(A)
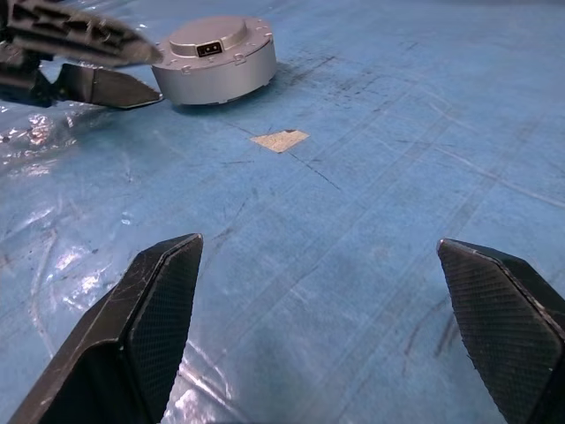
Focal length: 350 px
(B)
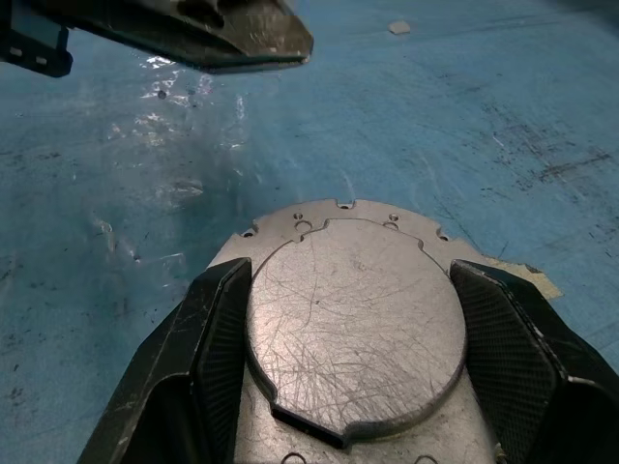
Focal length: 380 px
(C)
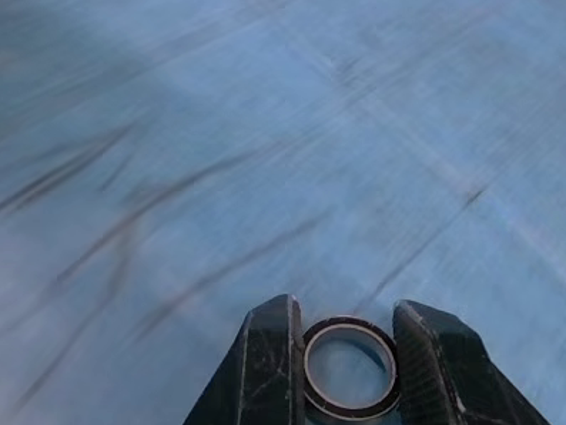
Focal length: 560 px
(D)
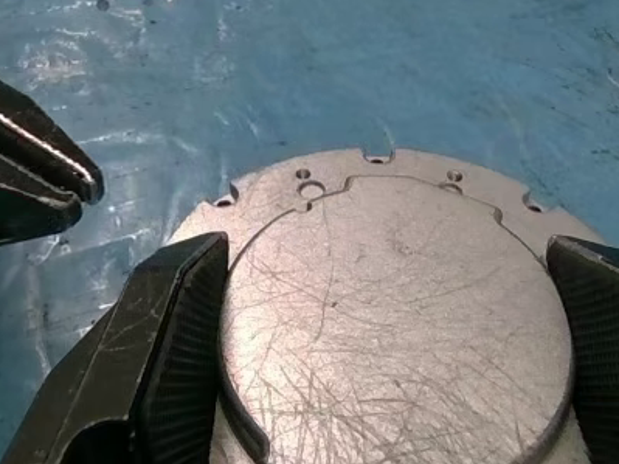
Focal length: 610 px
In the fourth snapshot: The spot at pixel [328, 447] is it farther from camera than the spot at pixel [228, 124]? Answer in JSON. {"result": false}
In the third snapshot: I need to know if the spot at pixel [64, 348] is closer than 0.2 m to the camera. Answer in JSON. {"result": true}
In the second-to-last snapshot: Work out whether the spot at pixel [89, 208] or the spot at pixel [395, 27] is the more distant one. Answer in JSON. {"result": "spot at pixel [395, 27]"}
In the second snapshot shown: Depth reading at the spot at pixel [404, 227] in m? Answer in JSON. {"result_m": 0.120}
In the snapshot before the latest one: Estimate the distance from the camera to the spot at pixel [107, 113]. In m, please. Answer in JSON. {"result_m": 0.138}
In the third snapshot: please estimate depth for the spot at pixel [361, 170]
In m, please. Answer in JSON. {"result_m": 0.142}
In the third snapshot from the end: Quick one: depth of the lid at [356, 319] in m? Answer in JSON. {"result_m": 0.090}
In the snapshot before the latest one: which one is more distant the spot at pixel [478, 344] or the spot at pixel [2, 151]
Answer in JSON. {"result": "spot at pixel [2, 151]"}
